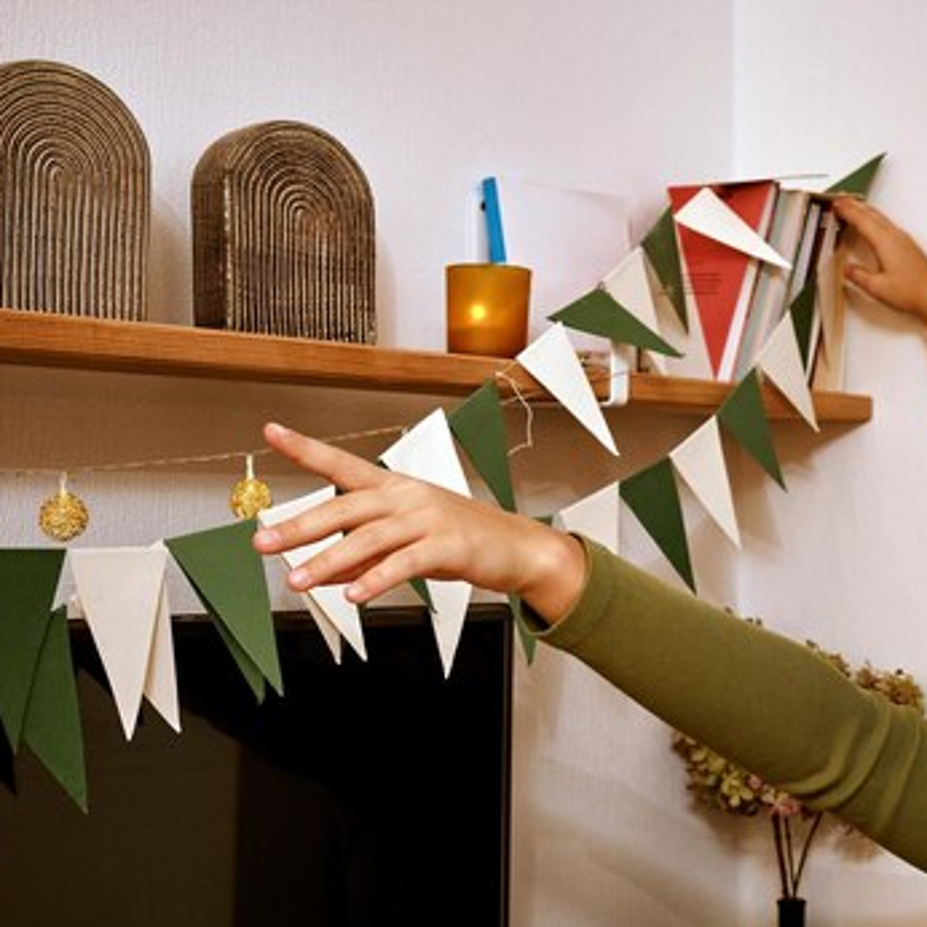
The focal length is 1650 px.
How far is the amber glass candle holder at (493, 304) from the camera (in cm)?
164.9
